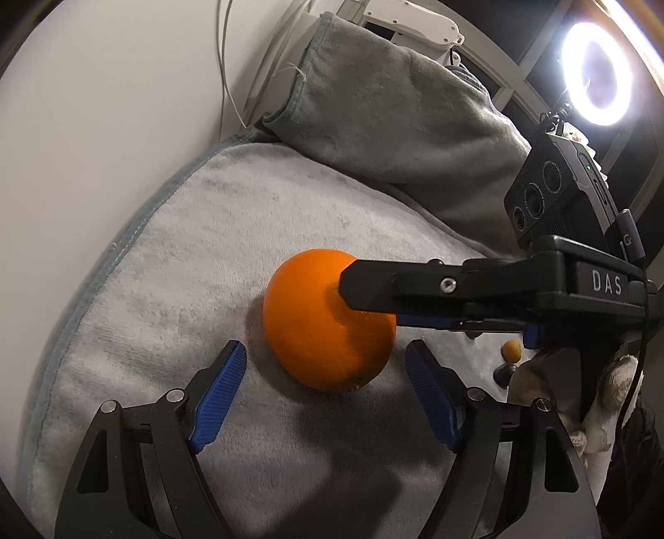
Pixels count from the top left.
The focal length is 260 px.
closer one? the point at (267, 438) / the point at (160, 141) The point at (267, 438)
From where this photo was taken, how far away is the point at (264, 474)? 3.3 inches
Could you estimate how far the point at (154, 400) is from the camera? 3.3 inches
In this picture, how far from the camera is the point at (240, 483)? 3.0 inches
